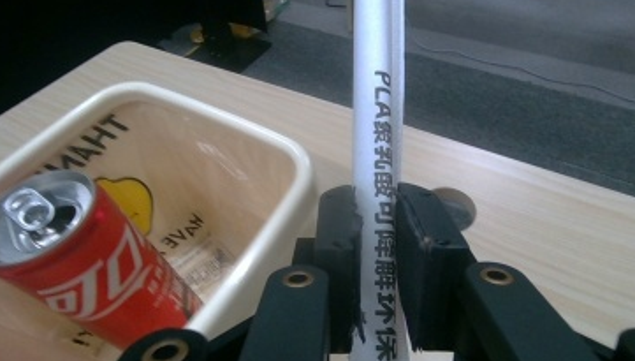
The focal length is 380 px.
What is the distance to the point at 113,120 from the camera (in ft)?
0.82

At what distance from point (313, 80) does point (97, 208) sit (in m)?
1.43

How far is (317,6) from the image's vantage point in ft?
6.35

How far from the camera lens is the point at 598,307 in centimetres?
26.4

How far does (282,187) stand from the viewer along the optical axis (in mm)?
229

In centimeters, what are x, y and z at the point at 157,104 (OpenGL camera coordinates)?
(-10.0, 4.7, -24.5)

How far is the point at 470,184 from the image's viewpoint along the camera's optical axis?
352mm

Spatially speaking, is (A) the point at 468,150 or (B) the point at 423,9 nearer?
(A) the point at 468,150

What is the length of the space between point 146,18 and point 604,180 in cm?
171.2

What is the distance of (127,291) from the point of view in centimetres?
20.6

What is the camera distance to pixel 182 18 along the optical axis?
1.71 m

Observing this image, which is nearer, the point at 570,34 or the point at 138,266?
the point at 138,266

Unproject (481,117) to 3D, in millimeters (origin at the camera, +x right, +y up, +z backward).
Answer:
(580, 224, -1324)

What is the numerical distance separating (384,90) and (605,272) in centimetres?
28.8

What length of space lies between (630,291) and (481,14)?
1.79m

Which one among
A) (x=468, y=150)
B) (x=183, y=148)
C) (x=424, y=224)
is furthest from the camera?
(x=468, y=150)

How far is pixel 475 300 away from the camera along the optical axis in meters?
0.07

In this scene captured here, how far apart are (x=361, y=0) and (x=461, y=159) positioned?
0.29 meters

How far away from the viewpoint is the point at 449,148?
38.4 cm

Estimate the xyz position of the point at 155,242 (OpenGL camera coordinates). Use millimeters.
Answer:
(-128, -49, -309)

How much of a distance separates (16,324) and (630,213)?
17.81 inches

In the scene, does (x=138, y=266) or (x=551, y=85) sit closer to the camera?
(x=138, y=266)

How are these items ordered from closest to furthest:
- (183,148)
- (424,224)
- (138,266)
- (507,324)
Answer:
1. (507,324)
2. (424,224)
3. (138,266)
4. (183,148)
